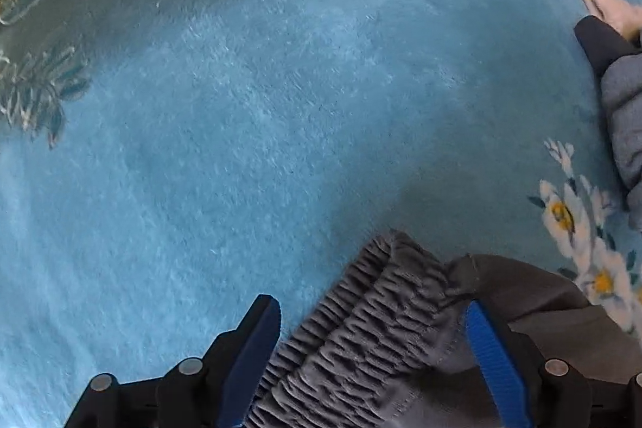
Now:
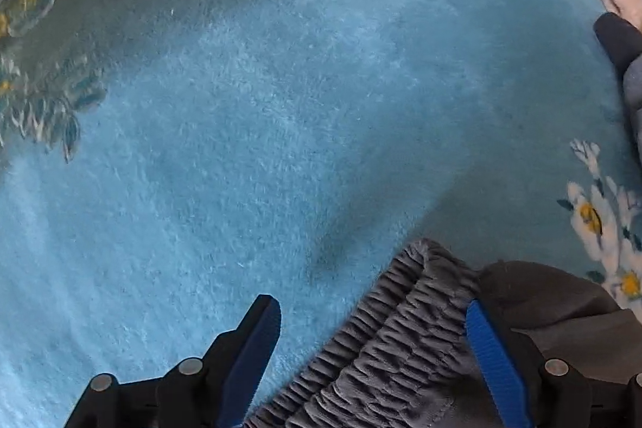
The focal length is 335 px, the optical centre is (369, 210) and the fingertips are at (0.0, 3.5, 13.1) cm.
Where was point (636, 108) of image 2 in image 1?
[613, 109]
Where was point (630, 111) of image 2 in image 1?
[606, 113]
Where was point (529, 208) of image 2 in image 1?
[500, 204]
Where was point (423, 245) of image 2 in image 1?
[390, 235]
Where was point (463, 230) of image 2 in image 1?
[432, 224]
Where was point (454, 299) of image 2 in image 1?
[421, 289]
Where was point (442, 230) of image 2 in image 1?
[410, 223]
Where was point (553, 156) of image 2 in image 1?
[525, 154]
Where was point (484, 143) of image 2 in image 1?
[457, 139]
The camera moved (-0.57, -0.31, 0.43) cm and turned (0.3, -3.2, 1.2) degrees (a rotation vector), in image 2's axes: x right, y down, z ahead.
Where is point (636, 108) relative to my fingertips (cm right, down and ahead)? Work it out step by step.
In image 1: (613, 109)
Lens distortion: too large to triangulate
Depth by eye: about 19.8 cm
Right of the camera: about 21.7 cm
Down from the camera: about -8.3 cm
Offset = (right, down, depth) - fingertips = (21.7, -8.3, 19.8) - (0.0, 3.5, 13.1) = (21.7, -11.8, 6.7) cm
Would the fingertips close on that exact spot? no
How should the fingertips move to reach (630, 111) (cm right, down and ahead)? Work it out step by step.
In image 1: (606, 113)
Lens distortion: too large to triangulate
Depth by eye: about 21.0 cm
Right of the camera: about 22.1 cm
Down from the camera: about -8.4 cm
Offset = (right, down, depth) - fingertips = (22.1, -8.4, 21.0) - (0.0, 3.5, 13.1) = (22.1, -11.9, 7.9) cm
Would the fingertips close on that exact spot? no
